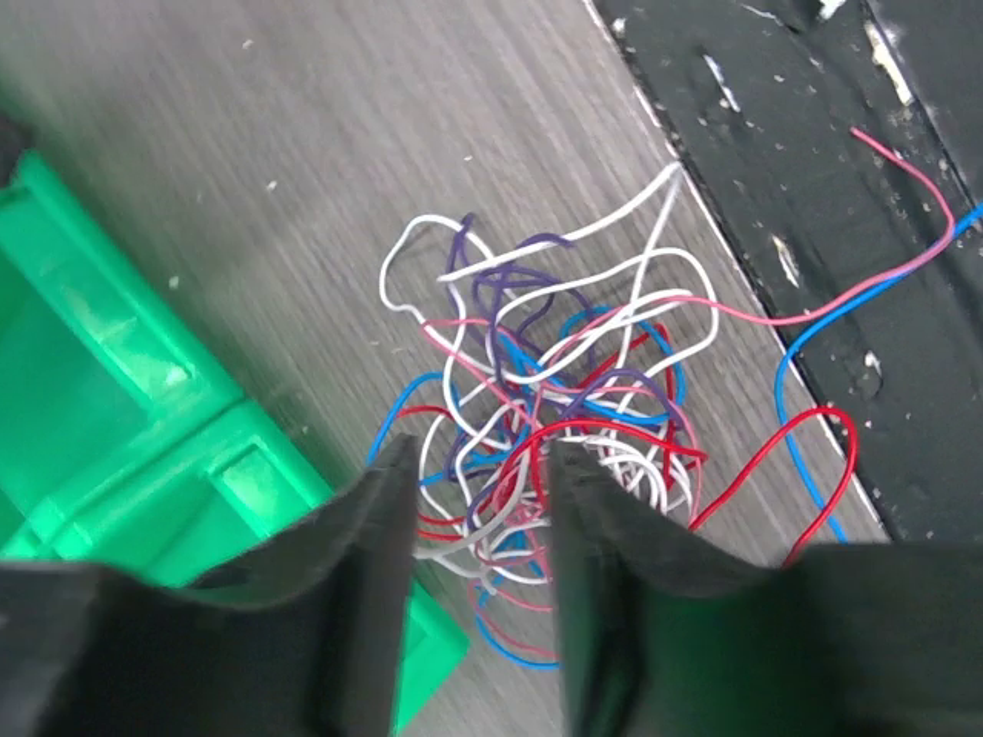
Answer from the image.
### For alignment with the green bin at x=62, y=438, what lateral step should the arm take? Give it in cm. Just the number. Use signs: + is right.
-20.0

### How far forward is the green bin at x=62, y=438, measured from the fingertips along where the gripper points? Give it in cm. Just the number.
8.9

